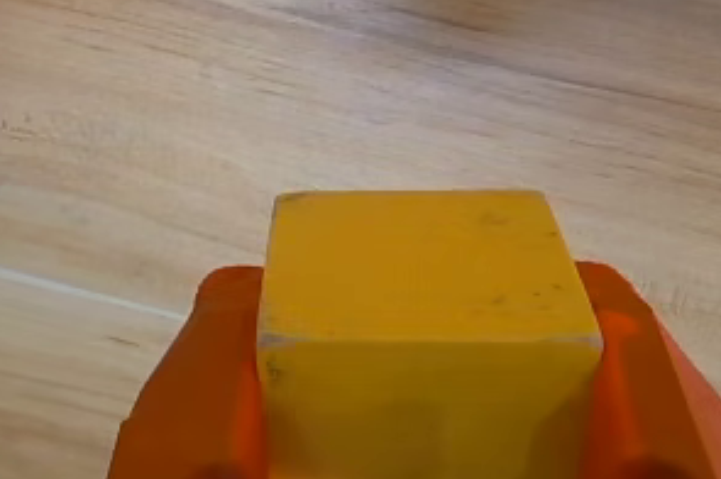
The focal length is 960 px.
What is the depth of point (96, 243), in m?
0.267
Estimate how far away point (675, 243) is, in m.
0.246
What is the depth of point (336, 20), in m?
0.227
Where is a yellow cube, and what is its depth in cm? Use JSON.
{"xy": [431, 340], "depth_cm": 11.8}
